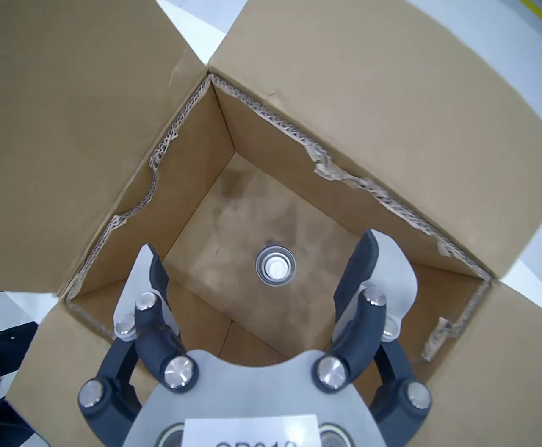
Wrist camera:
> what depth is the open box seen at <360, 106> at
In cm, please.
The distance between the lens and the open box seen at <360, 106> is 15.9 centimetres.
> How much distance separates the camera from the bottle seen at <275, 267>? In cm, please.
The distance between the lens and the bottle seen at <275, 267> is 30.2 centimetres.
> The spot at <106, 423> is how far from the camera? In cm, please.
Seen from the camera, the spot at <106, 423> lies at a depth of 5.4 centimetres.
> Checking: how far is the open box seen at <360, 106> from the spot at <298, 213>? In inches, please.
Going straight from the open box seen at <360, 106> to the spot at <298, 213> covers 7.1 inches.
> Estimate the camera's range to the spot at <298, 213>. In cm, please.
The spot at <298, 213> is at a depth of 31.7 centimetres.
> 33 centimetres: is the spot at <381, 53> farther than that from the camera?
No
